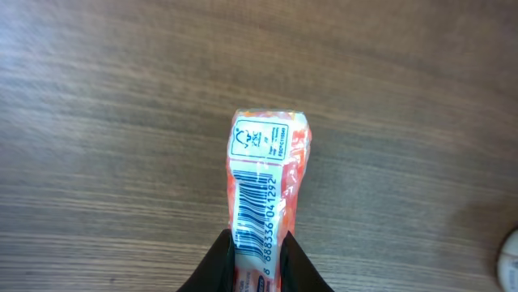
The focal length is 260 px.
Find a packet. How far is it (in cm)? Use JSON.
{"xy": [270, 134], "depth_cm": 7.8}
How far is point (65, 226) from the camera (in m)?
0.14
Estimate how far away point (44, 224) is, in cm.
13.9
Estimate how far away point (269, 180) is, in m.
0.08
